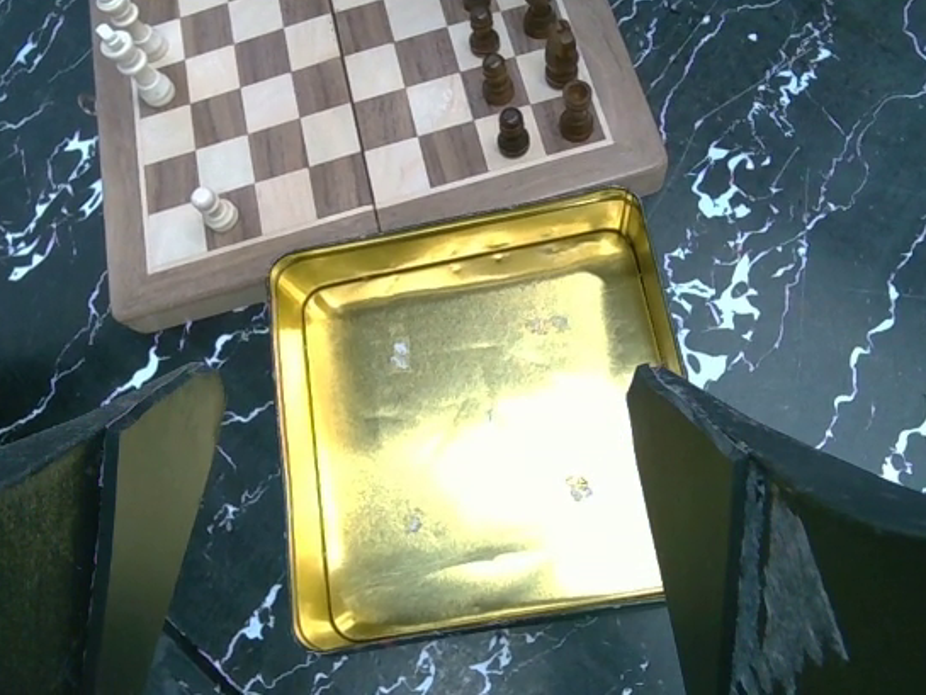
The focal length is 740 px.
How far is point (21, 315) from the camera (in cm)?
40.7
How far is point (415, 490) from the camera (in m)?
0.341
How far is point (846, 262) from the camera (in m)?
0.349
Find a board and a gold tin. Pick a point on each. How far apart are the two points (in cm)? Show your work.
Board: pixel (328, 118), depth ~ 38.7 cm
Gold tin: pixel (469, 328), depth ~ 36.1 cm
Difference in the image plane ~ 13.2 cm
Depth difference = 38.7 - 36.1 = 2.6 cm
Straight-line distance = sqrt(difference in the image plane**2 + depth difference**2) = sqrt(13.2**2 + 2.6**2) = 13.5 cm
